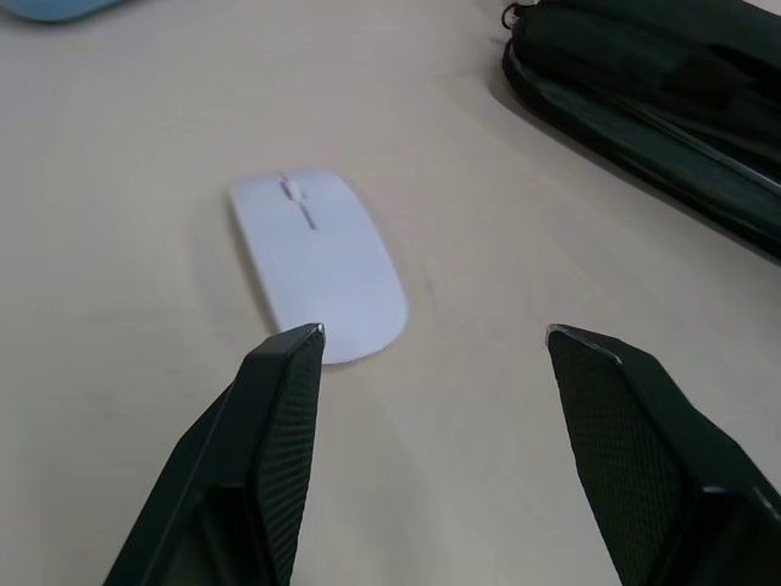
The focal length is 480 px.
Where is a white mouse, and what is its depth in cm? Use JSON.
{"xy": [343, 263], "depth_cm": 22.6}
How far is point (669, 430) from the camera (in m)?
0.061
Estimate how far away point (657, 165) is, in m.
0.298
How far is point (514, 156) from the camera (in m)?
0.311
